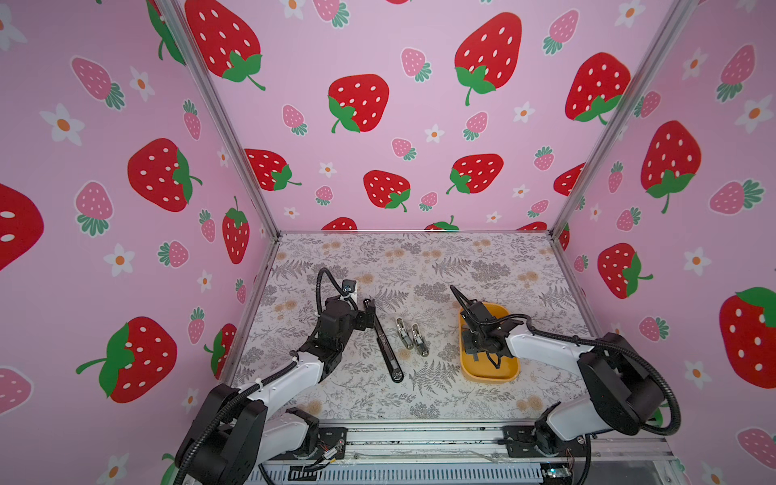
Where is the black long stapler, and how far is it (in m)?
(397, 375), 0.851 m
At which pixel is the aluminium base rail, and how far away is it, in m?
(465, 453), 0.743 m
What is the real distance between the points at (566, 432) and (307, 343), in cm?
58.2
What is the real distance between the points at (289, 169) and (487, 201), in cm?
75.5
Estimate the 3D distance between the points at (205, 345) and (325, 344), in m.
0.41
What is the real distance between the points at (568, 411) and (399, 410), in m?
0.42
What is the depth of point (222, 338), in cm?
92.7
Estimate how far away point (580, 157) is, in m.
1.02
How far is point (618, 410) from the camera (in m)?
0.45
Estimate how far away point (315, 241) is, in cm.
121.6
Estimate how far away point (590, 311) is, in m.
1.06
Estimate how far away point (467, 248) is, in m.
1.19
